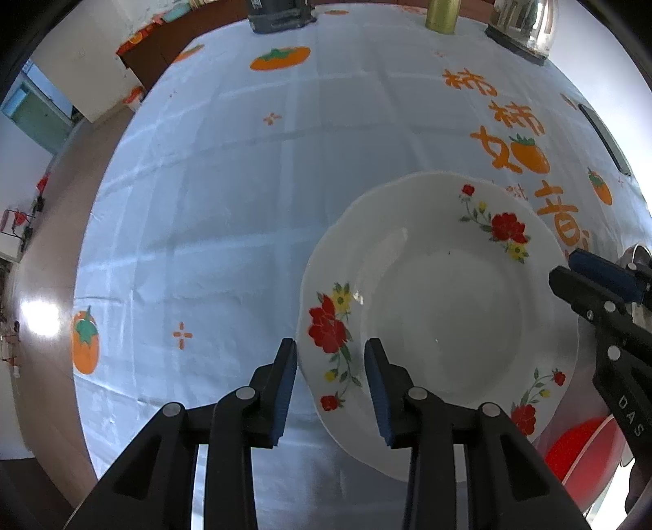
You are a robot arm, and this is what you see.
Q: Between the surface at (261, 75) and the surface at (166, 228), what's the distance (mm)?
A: 232 mm
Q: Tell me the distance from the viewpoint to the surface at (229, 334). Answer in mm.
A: 166 mm
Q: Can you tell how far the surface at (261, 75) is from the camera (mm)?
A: 236 mm
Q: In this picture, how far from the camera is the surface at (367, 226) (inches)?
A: 5.0 in
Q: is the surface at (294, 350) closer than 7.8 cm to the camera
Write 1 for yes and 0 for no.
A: 0
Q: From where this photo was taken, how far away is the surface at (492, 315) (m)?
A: 0.133 m
